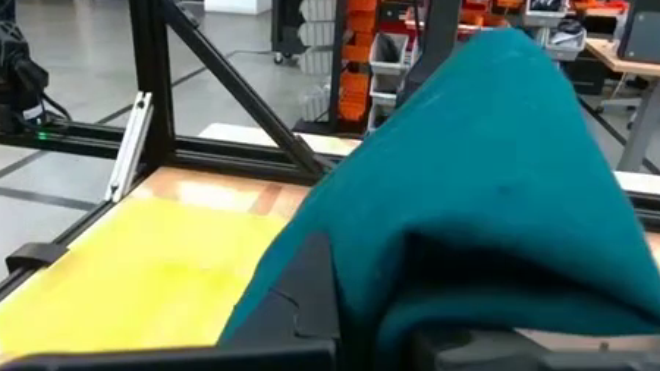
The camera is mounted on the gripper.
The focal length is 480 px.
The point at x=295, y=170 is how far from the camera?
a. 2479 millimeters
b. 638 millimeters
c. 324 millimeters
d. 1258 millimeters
b

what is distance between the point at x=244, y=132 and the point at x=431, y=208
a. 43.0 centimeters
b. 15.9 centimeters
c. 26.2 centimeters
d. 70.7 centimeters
d

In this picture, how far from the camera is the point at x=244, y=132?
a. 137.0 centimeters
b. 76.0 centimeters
b

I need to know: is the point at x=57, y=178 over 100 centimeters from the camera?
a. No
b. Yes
b

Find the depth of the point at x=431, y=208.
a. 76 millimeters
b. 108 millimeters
a

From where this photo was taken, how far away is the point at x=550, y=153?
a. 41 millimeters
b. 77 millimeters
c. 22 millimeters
b

